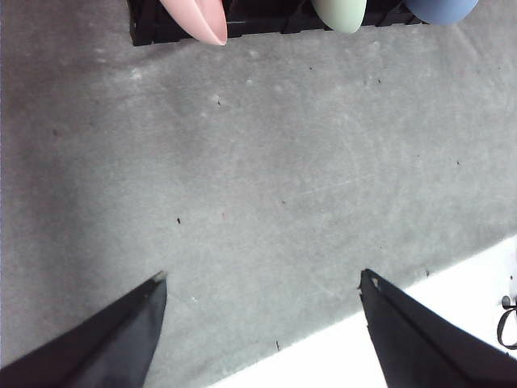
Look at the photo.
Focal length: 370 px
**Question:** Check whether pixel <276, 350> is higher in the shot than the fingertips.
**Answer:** no

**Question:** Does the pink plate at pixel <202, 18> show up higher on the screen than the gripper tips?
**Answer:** yes

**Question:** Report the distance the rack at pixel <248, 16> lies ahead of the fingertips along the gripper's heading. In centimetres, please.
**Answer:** 29.5cm

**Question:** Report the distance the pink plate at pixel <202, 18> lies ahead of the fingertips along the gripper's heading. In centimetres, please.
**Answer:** 17.0cm

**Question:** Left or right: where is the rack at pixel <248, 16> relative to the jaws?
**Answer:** left

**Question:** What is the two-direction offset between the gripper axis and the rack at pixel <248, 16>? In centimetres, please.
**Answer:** 1.7cm left, 10.8cm up

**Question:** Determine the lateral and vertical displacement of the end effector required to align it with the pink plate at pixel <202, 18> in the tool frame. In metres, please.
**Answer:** 0.043m left, 0.095m up

